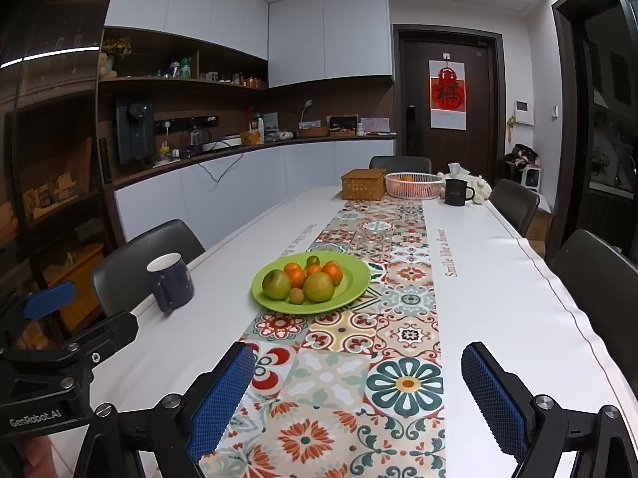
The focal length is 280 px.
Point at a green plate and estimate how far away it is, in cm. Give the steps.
Pixel: (357, 274)
Edge pixels: (251, 286), (370, 279)
Apparent size = sqrt((370 - 251)^2 + (286 - 279)^2) = 119 px
True size: about 21.3 cm
Depth = focal length * true size / apparent size = 280 * 21.3 / 119 = 50.1 cm
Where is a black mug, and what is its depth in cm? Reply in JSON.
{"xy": [169, 276], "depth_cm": 41.2}
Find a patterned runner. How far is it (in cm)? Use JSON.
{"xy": [332, 443], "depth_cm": 23.2}
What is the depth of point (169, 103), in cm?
120.9
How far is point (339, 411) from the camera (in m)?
0.268
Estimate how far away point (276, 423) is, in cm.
25.0
